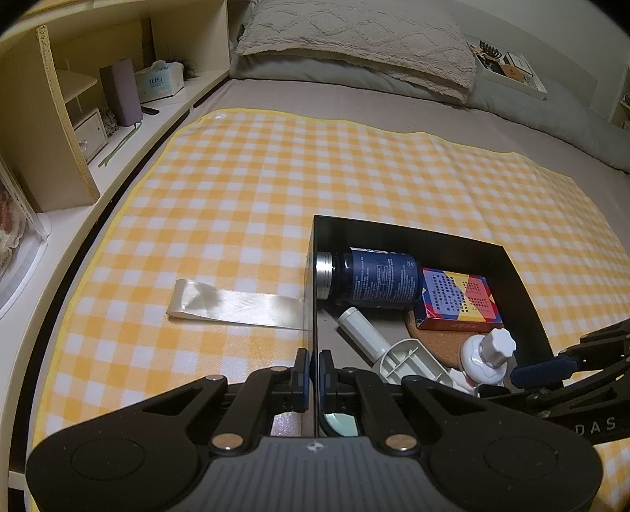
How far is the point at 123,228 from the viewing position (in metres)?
0.29

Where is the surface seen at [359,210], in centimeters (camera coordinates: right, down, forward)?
(5.8, -9.6, 36.0)

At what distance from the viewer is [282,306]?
253 mm

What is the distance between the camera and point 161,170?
14.29 inches

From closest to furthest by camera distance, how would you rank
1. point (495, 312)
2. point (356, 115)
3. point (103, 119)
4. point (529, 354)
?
point (529, 354)
point (495, 312)
point (103, 119)
point (356, 115)

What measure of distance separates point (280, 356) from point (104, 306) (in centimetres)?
17.5

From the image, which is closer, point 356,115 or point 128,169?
point 128,169

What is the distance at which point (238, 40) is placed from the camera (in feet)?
2.04

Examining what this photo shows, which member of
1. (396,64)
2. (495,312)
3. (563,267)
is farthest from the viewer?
(396,64)

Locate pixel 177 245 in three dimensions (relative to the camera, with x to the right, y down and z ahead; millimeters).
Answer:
(-142, -43, 282)

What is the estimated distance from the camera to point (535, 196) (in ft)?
1.46

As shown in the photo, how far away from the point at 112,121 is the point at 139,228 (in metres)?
0.35

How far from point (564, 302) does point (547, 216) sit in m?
0.21

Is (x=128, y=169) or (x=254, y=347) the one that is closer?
(x=254, y=347)

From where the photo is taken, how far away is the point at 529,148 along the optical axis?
24.14 inches

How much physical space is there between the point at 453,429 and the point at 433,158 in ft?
1.76

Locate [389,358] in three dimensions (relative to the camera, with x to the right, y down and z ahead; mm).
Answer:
(59, 55, 216)

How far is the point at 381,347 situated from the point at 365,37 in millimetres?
839

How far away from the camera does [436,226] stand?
0.37 meters

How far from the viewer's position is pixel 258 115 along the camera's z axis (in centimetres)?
49.1

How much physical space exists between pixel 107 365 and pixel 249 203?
24.0 centimetres

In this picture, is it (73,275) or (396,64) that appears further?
(396,64)

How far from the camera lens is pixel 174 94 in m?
0.54
